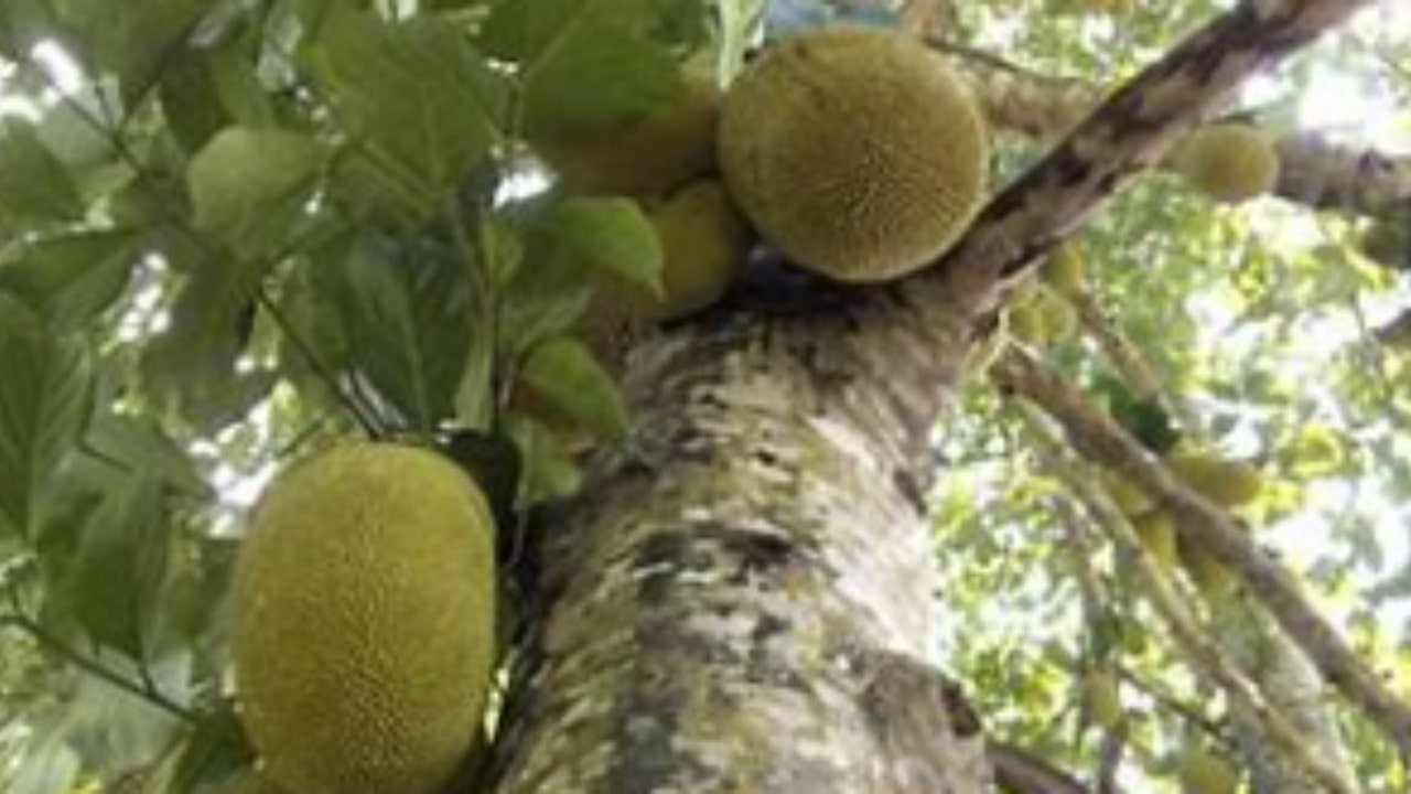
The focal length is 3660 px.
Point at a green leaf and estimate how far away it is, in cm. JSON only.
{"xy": [411, 98], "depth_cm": 274.2}
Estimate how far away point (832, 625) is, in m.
2.644
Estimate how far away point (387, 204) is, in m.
2.881
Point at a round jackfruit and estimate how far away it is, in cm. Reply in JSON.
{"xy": [855, 151], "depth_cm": 297.5}
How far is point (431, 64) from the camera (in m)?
2.730
